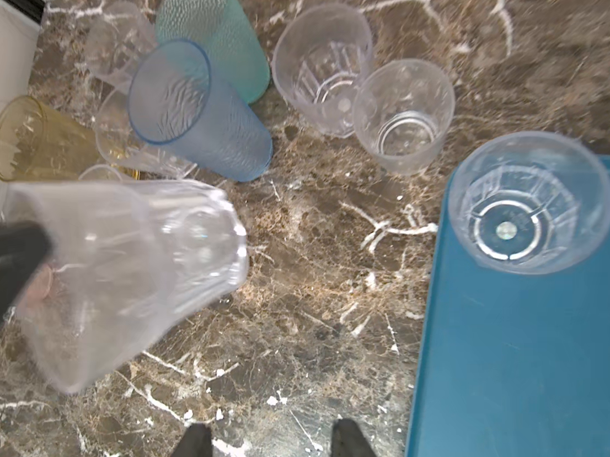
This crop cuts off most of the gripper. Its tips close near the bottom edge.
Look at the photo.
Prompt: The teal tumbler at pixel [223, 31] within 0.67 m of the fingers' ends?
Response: yes

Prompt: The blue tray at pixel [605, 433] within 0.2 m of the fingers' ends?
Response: no

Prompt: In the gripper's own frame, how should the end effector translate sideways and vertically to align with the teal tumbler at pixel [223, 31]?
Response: left: 0.044 m, up: 0.088 m

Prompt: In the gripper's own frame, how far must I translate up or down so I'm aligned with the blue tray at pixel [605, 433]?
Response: down: 0.148 m

